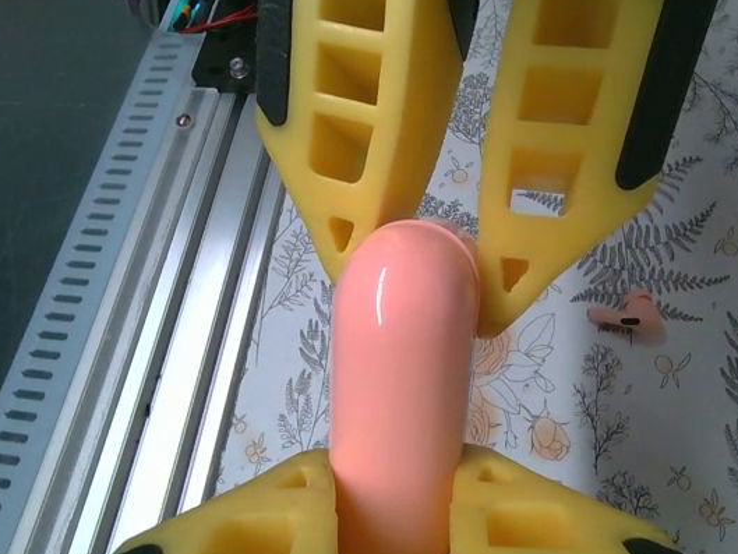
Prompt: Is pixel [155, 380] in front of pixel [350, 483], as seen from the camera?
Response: No.

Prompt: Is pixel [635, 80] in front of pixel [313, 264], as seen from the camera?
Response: Yes.

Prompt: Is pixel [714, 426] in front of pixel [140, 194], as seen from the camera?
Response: Yes.

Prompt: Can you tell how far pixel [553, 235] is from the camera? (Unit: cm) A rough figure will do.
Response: 8

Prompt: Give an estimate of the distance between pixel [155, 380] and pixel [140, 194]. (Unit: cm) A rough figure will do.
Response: 12

